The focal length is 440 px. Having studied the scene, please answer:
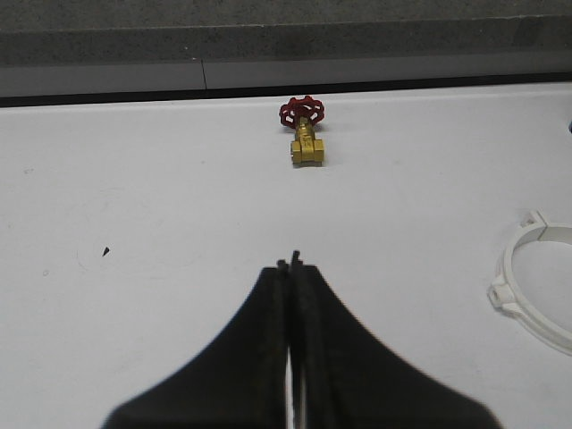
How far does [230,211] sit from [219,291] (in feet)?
0.29

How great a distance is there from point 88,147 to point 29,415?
28.4 cm

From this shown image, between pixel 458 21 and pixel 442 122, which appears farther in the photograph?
pixel 442 122

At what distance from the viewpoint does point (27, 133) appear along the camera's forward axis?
20.16 inches

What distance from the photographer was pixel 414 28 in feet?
1.63

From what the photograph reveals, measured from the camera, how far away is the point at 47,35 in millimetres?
477

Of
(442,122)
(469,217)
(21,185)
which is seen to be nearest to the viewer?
(469,217)

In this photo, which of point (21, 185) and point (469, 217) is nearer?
point (469, 217)

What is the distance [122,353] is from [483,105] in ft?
1.59

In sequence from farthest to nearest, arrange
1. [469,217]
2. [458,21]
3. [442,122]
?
[442,122] > [458,21] > [469,217]

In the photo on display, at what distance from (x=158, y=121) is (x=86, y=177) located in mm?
109

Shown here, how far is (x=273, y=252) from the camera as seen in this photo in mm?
402

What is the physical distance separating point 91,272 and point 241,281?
5.23 inches

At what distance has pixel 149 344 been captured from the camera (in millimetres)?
345

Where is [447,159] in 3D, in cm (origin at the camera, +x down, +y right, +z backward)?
(-3.8, 17.6, -48.3)

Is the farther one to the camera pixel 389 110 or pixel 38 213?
pixel 389 110

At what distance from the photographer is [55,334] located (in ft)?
1.15

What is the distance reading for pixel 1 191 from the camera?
452 millimetres

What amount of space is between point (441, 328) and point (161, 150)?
1.110 ft

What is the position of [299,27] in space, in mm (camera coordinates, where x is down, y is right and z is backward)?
(-186, 14, -488)

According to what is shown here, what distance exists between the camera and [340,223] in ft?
1.39

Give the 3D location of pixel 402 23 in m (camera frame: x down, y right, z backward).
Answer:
(-0.190, 0.129, -0.492)

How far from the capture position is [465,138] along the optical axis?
0.51 meters
